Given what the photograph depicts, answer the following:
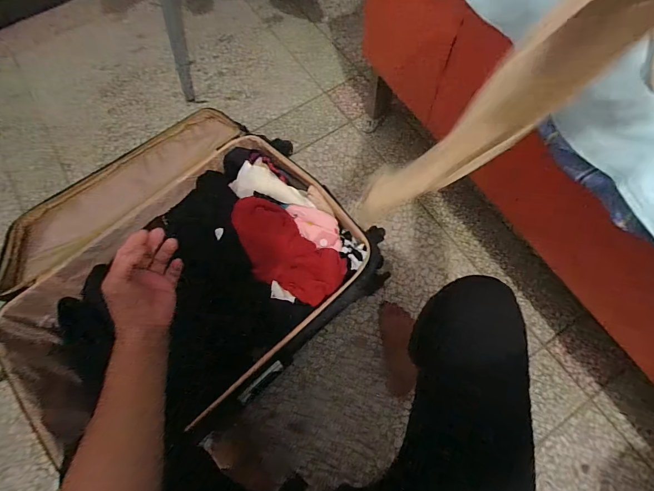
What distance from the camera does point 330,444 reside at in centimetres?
83.1

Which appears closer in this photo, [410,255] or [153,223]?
[153,223]

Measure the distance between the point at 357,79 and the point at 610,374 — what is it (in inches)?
43.04

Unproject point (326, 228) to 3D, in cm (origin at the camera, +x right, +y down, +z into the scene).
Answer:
(-0.1, -3.5, 73.3)

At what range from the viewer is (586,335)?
2.823 ft

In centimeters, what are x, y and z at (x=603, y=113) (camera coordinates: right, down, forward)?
(33.9, -16.2, 43.3)

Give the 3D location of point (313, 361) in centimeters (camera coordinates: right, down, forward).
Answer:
(-3.4, 28.5, 87.1)

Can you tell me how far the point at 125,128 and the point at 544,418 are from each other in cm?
174.0

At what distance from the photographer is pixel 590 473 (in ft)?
2.504

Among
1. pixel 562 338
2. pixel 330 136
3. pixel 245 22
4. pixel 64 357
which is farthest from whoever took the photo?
pixel 245 22

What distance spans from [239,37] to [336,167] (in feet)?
2.332

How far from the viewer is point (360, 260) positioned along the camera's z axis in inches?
26.64

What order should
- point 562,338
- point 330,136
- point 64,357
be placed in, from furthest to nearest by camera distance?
point 330,136 → point 562,338 → point 64,357

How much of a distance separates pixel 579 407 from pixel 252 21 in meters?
1.607

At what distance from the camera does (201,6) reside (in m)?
1.291

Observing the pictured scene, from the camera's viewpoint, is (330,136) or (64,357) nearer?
(64,357)

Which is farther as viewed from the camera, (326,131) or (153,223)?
(326,131)

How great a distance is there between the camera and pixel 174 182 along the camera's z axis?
32.55 inches

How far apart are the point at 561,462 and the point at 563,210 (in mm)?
553

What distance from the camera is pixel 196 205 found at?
0.896 metres

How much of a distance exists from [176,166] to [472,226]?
97.5 cm

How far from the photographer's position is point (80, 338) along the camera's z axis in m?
0.769

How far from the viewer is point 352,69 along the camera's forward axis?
1.233 meters
